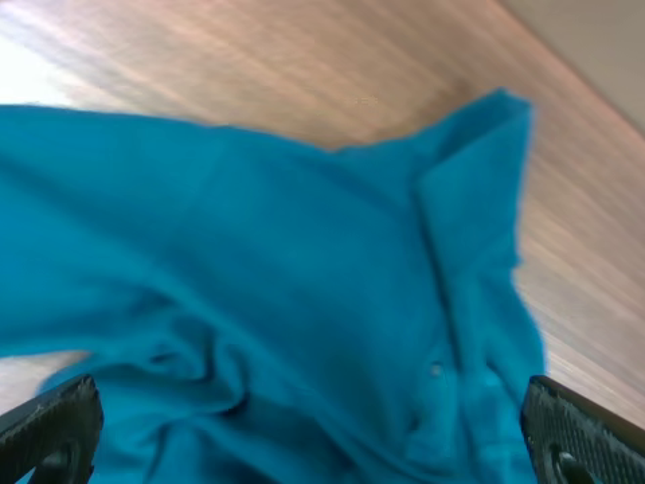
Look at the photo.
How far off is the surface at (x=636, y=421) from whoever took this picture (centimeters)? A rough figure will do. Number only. 42
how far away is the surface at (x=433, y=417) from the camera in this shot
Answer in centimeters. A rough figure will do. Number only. 32
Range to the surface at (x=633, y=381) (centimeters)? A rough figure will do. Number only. 42
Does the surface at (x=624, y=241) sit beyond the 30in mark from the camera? nope
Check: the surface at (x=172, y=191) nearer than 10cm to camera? nope
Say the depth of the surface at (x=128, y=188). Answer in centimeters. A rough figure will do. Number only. 24
